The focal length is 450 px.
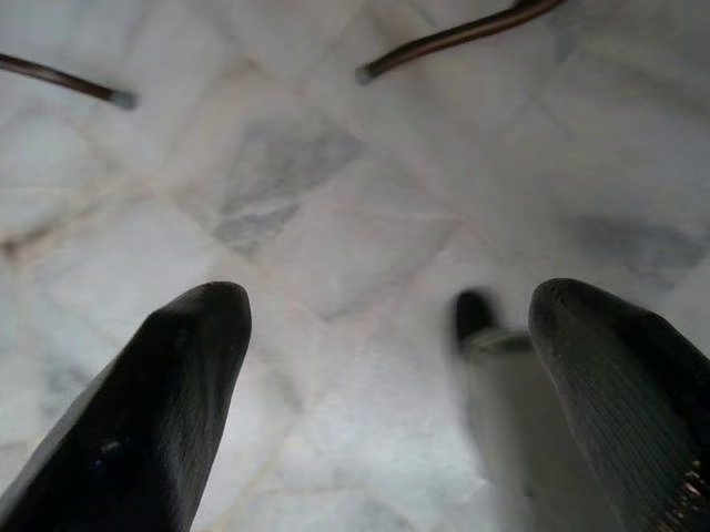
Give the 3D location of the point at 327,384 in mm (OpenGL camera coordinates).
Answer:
(-46, -172, -659)

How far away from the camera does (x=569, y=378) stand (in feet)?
0.280

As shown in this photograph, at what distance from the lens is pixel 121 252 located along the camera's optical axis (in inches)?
28.71

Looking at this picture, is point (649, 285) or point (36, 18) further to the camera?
point (36, 18)

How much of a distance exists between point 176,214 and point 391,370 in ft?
1.343

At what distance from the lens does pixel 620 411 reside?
2.71 inches

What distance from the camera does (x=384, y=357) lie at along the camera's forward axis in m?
0.652

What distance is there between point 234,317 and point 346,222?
1.896 ft

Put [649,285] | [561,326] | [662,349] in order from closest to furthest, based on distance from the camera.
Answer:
1. [662,349]
2. [561,326]
3. [649,285]

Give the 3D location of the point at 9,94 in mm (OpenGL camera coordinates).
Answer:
(-646, 318, -828)

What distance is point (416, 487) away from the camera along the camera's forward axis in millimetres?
642

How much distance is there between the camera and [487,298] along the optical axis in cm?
63.9

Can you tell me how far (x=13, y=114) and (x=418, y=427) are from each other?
0.901 m

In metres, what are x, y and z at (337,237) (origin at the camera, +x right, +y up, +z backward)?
(-0.031, 0.042, -0.666)

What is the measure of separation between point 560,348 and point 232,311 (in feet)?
0.215

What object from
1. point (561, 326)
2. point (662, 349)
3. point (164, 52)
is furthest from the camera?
point (164, 52)

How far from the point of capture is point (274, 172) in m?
0.684

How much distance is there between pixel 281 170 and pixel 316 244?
0.127 metres

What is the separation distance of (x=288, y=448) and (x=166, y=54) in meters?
0.698

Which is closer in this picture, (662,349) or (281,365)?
(662,349)

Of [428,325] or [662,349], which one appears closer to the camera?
[662,349]

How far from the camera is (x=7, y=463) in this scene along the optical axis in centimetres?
71.8

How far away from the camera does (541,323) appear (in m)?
0.097
